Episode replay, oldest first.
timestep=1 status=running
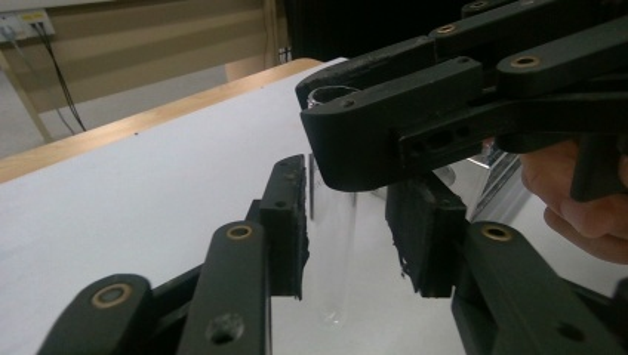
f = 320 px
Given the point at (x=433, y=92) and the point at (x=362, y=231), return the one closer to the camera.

the point at (x=433, y=92)

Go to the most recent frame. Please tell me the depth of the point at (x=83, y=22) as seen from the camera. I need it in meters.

around 1.206 metres

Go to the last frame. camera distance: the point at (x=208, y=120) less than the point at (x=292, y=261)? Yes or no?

no

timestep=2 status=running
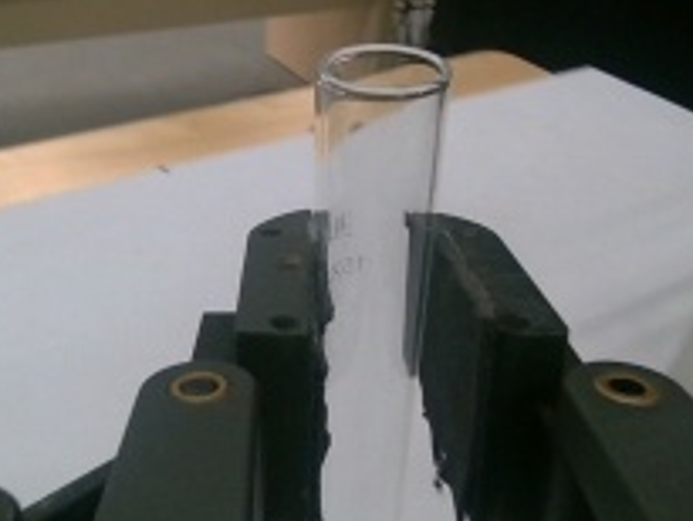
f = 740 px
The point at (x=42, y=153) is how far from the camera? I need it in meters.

around 0.466 metres

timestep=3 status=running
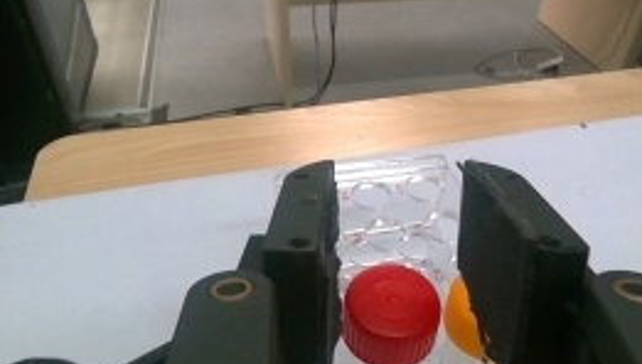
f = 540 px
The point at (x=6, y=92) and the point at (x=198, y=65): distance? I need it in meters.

around 0.829 metres

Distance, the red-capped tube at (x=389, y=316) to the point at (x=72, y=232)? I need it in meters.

around 0.267 metres

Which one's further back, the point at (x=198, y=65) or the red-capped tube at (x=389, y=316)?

the point at (x=198, y=65)

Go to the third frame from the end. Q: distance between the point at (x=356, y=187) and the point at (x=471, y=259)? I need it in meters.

around 0.030 metres

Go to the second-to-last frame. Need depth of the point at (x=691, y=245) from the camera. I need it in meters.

around 0.429 metres

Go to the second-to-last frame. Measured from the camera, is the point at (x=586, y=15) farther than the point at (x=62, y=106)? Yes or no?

no

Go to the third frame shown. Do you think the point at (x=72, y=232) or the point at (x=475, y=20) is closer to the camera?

the point at (x=72, y=232)

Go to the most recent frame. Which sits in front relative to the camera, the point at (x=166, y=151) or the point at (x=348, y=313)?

the point at (x=348, y=313)

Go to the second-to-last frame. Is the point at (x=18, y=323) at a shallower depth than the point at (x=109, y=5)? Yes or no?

yes

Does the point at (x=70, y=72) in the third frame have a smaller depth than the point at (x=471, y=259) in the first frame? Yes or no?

no

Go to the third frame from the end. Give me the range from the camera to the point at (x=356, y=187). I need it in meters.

around 0.080 metres

